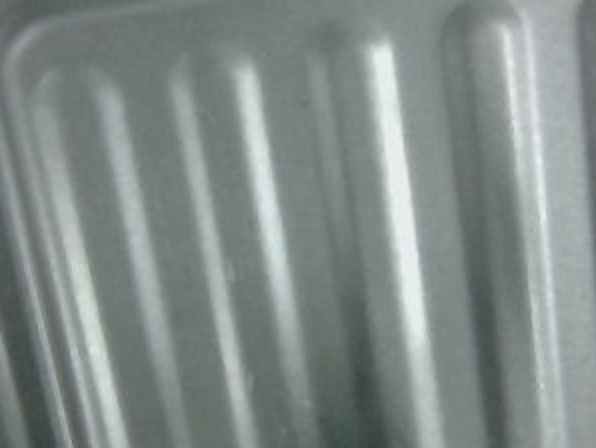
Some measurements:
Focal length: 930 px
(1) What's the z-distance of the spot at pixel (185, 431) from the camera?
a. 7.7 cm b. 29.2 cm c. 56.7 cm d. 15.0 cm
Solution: d
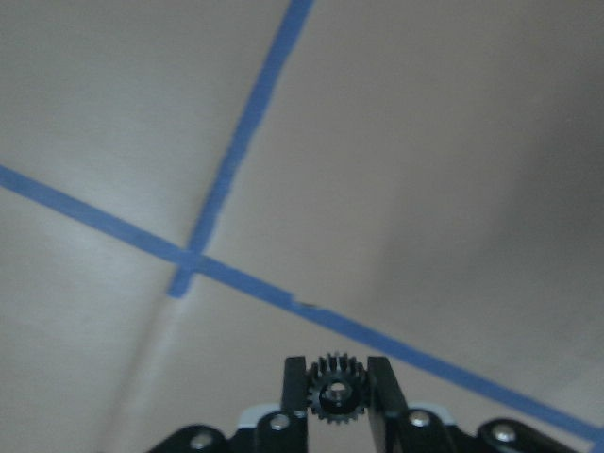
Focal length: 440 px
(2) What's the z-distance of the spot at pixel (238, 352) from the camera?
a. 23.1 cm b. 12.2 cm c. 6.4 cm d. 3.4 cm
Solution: a
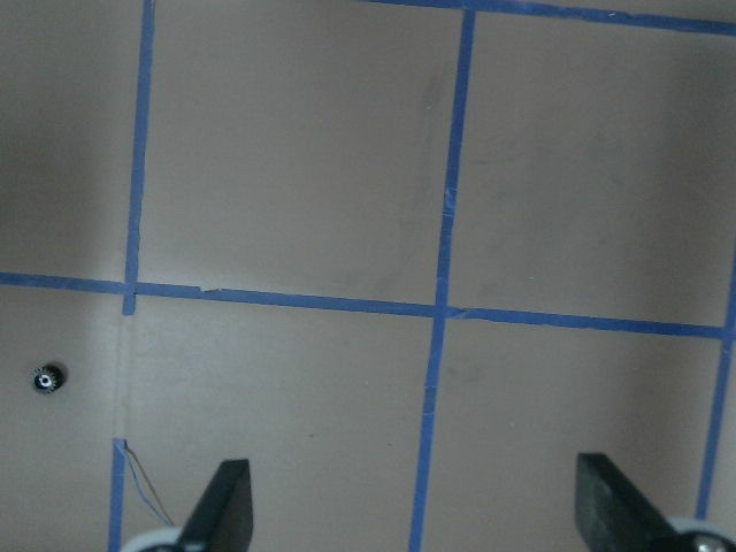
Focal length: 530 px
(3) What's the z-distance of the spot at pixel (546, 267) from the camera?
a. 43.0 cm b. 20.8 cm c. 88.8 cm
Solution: a
